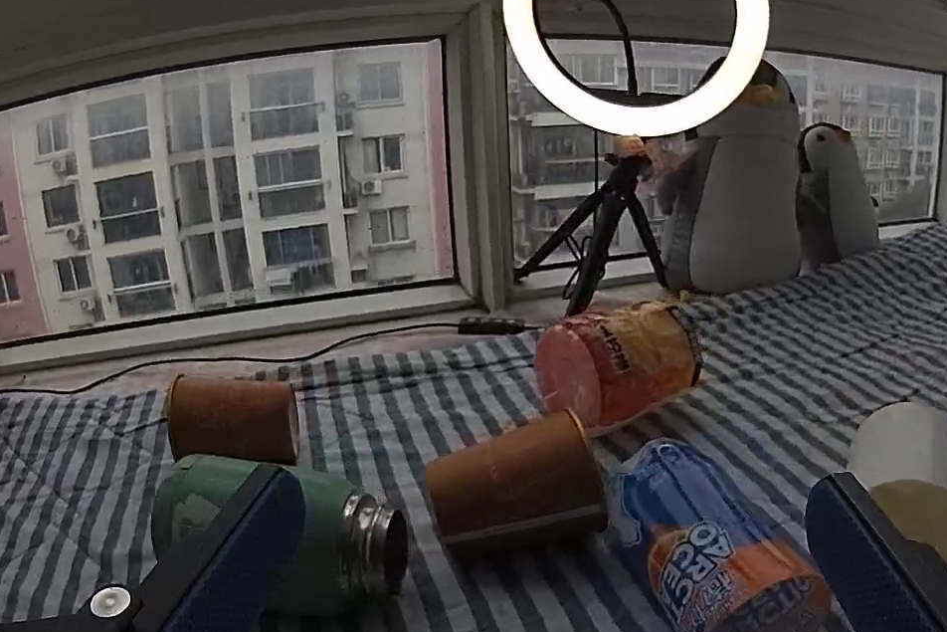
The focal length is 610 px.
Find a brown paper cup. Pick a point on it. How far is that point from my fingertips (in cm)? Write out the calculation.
Where the fingertips would meet: pixel (555, 450), depth ≈ 13.1 cm
Brown paper cup: pixel (528, 484), depth ≈ 29.3 cm
Ahead = object depth − fingertip depth = 29.3 − 13.1 = 16.2 cm
Right of the fingertips ≈ -1.3 cm
Down from the fingertips ≈ 6.1 cm
Total distance = √(ahead² + right² + down²) = √(16.2² + (-1.3)² + 6.1²) = 17.4 cm
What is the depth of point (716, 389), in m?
0.477
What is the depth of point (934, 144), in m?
0.985
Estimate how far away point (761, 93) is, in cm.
66.2
